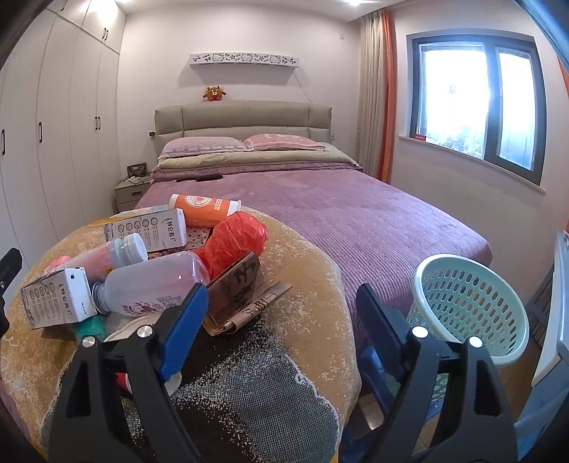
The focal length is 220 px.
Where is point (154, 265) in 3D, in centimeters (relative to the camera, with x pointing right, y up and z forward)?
(-12.9, -3.4, 18.9)

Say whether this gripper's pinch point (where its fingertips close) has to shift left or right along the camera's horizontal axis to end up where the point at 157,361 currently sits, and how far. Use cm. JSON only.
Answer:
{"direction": "left", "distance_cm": 4.5}

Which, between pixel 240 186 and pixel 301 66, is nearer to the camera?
pixel 240 186

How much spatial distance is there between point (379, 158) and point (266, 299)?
244.6 centimetres

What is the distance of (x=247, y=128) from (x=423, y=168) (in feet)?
5.81

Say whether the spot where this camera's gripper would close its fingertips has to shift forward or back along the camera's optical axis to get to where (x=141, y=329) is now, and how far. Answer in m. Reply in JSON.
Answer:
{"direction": "back", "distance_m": 0.063}

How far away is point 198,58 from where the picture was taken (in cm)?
156.4

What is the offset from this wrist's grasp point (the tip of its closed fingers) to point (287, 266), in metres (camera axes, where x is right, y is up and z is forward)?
(0.003, -0.011, 0.159)

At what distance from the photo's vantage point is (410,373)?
51 mm

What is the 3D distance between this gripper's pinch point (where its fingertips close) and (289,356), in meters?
0.09

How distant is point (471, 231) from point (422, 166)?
3.736ft

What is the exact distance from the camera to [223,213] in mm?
328

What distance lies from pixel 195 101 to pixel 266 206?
1.72m

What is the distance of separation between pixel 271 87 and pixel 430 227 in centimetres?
211.0

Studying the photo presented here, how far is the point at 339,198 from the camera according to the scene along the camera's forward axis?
112.2 centimetres

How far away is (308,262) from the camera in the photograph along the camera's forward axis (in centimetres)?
29.7

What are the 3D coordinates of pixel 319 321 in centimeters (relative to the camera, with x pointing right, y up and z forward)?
(3.6, -9.4, 21.2)

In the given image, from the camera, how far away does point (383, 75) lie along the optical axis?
176.0 centimetres

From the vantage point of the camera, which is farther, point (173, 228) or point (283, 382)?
point (173, 228)

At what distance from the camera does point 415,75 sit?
1.57 meters

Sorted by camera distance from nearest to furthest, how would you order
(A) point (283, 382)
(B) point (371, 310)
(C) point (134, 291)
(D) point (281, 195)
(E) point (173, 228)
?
(B) point (371, 310), (A) point (283, 382), (C) point (134, 291), (E) point (173, 228), (D) point (281, 195)

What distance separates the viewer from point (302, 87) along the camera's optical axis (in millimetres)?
2122

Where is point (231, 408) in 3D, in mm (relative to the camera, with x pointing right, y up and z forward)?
(-42, -141, 128)

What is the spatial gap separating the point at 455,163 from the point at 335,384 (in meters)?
2.02

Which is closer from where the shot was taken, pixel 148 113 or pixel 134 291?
pixel 134 291

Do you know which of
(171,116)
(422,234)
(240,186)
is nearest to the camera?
(422,234)

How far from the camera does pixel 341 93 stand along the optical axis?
2.27 meters
